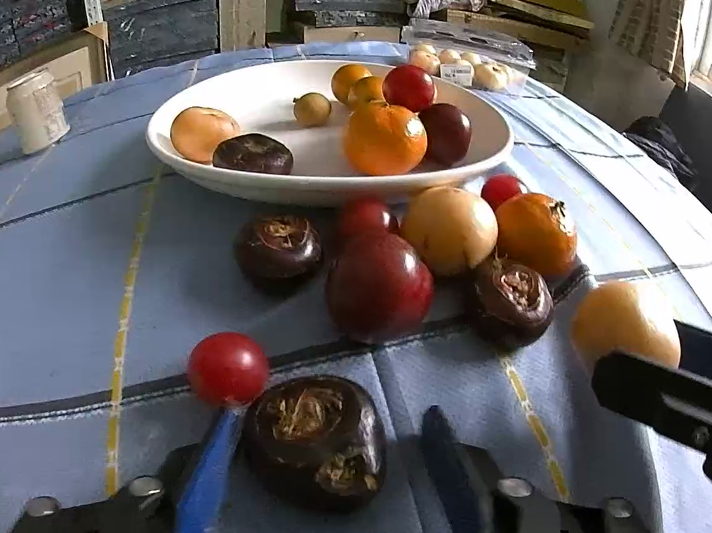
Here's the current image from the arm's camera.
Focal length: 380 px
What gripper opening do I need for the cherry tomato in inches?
Approx. 1.1 in.

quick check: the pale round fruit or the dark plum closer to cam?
The dark plum.

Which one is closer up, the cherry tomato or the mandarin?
The cherry tomato.

